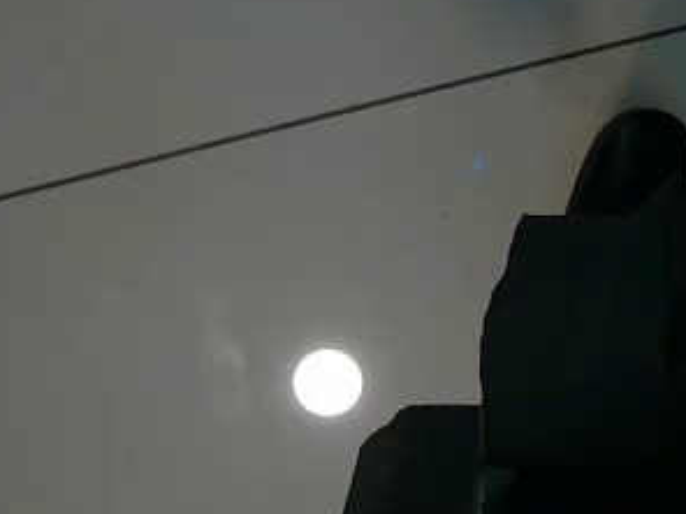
Estimate the distance between the camera and the spot at x=267, y=40. Give it in centimetres.
=> 61.7 centimetres.
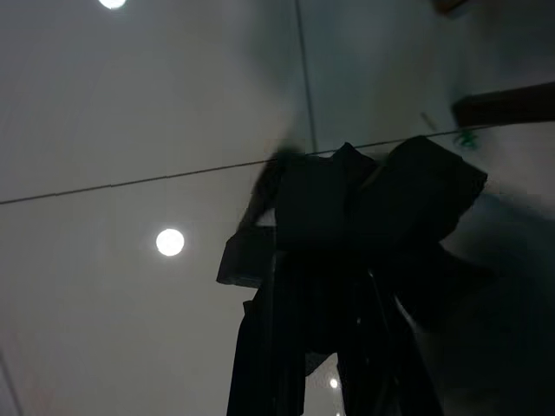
Estimate the distance between the camera and the spot at x=306, y=74. Give it in centimetres.
=> 60.3 centimetres.
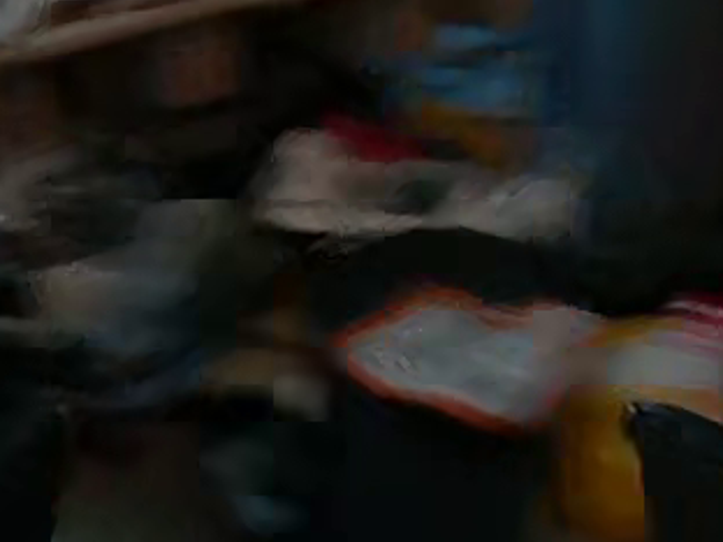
Estimate the distance between the camera and the spot at x=93, y=448. Give it in centimetres.
=> 35.4 centimetres.
